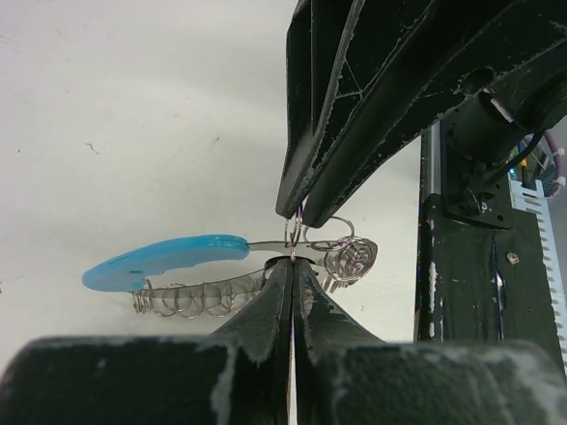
### Estimate the distance from the camera to the surface at <563, 135>. Use centimetres. Number only.
45.0

### Estimate the distance from the camera to the surface at <19, 71>. Use centimetres. Number only.
37.7

### Estimate the distance from the camera to the surface at <551, 63>. Use centimetres. Number only.
27.4

### Estimate the distance from the camera to the surface at <184, 155>. Use centimetres. Number only.
35.2

### Estimate the distance from the camera to the surface at <396, 384>. Use centimetres. Number only.
3.0

